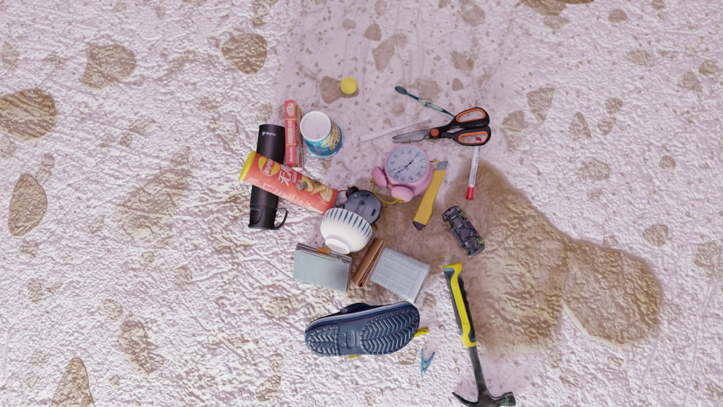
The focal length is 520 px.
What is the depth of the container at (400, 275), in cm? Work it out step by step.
Opposite edges: (375, 263), (422, 286)
Real size across the view ≈ 11.4 cm
Apparent size = sqrt((422 - 375)^2 + (286 - 263)^2) = 52 px
Distance = focal length * real size / apparent size = 520 * 11.4 / 52 = 114.0 cm
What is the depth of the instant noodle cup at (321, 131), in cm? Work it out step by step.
Opposite edges: (320, 111), (320, 158)
Real size across the view ≈ 10.7 cm
Apparent size = 158 - 111 = 47 px
Distance = focal length * real size / apparent size = 520 * 10.7 / 47 = 118.4 cm
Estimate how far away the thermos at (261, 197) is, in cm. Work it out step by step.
Opposite edges: (273, 124), (267, 229)
Real size across the view ≈ 24.9 cm
Apparent size = sqrt((273 - 267)^2 + (229 - 124)^2) = 105 px
Distance = focal length * real size / apparent size = 520 * 24.9 / 105 = 123.3 cm
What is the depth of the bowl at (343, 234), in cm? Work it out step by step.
Opposite edges: (320, 231), (372, 231)
Real size across the view ≈ 11.6 cm
Apparent size = 372 - 320 = 52 px
Distance = focal length * real size / apparent size = 520 * 11.6 / 52 = 116.0 cm
